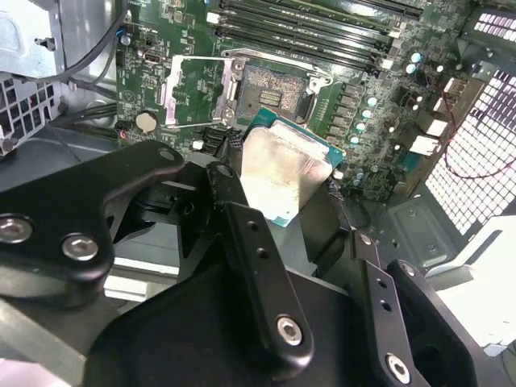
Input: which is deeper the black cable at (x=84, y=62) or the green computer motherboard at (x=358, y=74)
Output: the green computer motherboard
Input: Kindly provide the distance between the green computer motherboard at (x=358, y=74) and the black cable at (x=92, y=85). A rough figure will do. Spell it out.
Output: twenty-five centimetres
